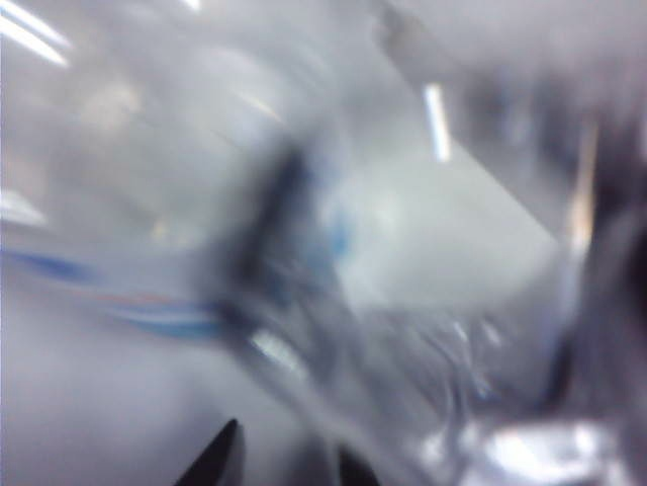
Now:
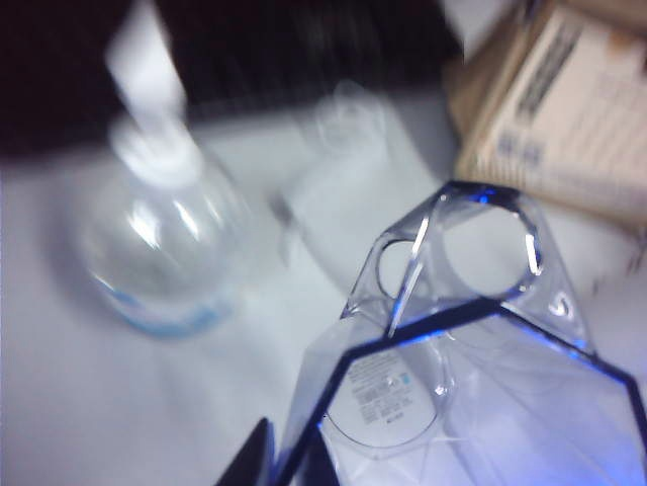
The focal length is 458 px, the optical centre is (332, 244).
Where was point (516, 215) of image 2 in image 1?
out of view
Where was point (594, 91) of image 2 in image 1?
out of view
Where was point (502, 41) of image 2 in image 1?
out of view
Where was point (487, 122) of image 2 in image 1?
out of view
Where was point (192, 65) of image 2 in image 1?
out of view
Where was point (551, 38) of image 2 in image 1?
out of view
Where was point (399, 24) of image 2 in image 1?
out of view
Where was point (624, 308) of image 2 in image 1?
out of view
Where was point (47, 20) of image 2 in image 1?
out of view
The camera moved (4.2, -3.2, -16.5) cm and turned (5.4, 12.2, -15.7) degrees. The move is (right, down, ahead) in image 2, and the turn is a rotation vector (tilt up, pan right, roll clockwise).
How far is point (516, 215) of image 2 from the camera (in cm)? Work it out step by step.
In image 1: out of view, so can't triangulate
Depth by eye ≈ 39.4 cm
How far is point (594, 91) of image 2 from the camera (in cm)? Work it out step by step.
In image 1: out of view, so can't triangulate
Depth by eye ≈ 32.4 cm
